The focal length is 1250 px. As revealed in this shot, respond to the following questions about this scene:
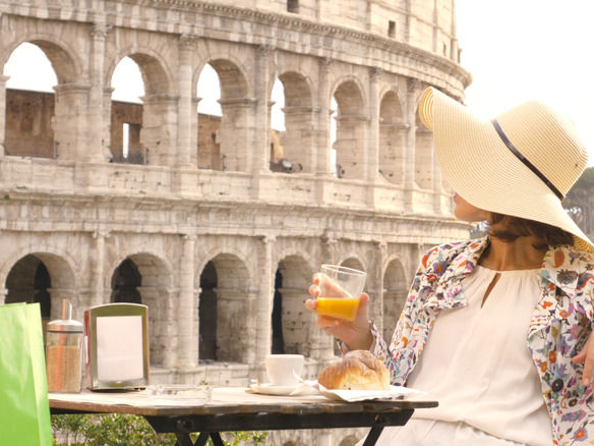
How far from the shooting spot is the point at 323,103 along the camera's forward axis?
28259mm

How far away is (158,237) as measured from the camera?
2505 centimetres

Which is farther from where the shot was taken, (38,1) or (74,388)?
(38,1)

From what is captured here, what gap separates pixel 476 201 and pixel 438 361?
0.59 meters

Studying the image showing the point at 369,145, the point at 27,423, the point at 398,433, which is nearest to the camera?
the point at 27,423

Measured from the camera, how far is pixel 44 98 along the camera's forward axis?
90.6ft

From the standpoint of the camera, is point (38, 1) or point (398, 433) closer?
point (398, 433)

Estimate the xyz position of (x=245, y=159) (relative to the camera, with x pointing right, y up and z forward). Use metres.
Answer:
(-1.10, 1.36, 26.73)

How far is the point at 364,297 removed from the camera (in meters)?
4.57

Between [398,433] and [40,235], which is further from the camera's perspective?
[40,235]

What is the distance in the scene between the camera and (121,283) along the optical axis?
29269 millimetres

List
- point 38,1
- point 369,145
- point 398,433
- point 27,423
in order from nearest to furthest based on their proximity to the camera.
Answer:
point 27,423 → point 398,433 → point 38,1 → point 369,145

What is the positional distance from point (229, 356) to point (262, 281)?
1.76 m

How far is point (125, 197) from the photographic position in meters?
24.2

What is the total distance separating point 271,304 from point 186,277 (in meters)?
2.30

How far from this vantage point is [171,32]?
83.1 feet

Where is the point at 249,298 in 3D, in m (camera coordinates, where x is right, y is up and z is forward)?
(-1.01, -1.61, 26.64)

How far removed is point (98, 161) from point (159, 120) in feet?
6.57

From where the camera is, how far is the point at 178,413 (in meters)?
4.01

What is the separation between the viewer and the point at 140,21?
24824mm

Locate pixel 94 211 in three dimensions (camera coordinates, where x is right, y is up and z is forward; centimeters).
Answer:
(-390, 23, 2414)

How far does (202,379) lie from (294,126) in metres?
6.50

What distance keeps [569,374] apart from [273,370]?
109 centimetres
